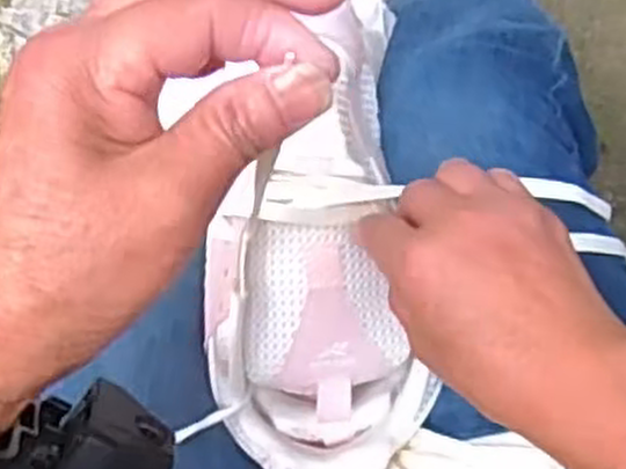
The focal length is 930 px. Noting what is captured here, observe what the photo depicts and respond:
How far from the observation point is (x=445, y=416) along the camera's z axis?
1.443 ft

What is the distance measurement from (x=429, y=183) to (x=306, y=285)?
0.07 m

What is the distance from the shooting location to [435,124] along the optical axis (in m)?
0.44

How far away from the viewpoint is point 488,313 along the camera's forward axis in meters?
0.33

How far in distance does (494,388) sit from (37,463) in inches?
6.28

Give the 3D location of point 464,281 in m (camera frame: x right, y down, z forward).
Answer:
(0.055, 0.017, 0.336)

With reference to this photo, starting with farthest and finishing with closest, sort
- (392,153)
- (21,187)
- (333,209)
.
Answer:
(392,153), (333,209), (21,187)

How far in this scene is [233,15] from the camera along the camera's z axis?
22.6 centimetres

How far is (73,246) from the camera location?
0.696ft

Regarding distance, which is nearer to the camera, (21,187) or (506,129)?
(21,187)

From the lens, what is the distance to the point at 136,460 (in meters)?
0.26

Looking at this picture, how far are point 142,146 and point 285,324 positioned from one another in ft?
0.67

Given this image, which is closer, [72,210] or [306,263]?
[72,210]

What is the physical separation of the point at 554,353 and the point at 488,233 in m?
0.05

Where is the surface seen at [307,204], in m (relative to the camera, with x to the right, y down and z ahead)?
(-0.002, -0.013, 0.410)

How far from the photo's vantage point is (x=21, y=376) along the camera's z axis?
0.22m

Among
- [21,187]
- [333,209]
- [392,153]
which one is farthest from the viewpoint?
[392,153]

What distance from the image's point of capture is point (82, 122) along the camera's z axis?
213 millimetres

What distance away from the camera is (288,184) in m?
0.41

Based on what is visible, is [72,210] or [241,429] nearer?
[72,210]

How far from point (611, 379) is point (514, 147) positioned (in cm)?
15.4

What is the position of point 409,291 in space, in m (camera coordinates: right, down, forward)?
(0.036, 0.021, 0.345)
